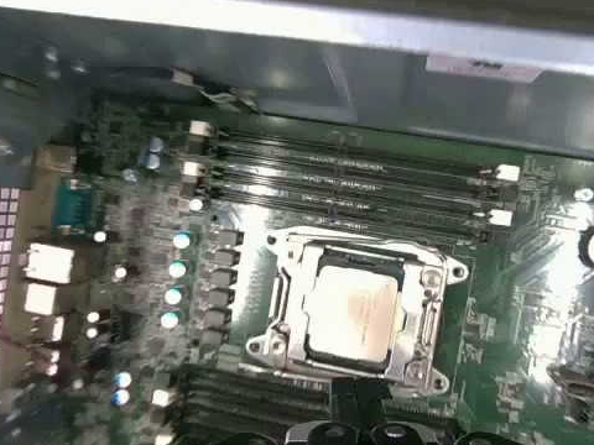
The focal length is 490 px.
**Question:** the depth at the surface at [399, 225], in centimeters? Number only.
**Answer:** 24.2

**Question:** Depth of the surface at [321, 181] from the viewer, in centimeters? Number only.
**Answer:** 24.8

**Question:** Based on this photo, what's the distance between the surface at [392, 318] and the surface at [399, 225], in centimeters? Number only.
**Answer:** 4.6

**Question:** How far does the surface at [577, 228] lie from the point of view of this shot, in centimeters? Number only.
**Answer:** 22.7

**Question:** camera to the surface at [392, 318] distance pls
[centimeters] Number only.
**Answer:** 23.7

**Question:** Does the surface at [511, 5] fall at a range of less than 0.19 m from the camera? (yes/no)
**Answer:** yes

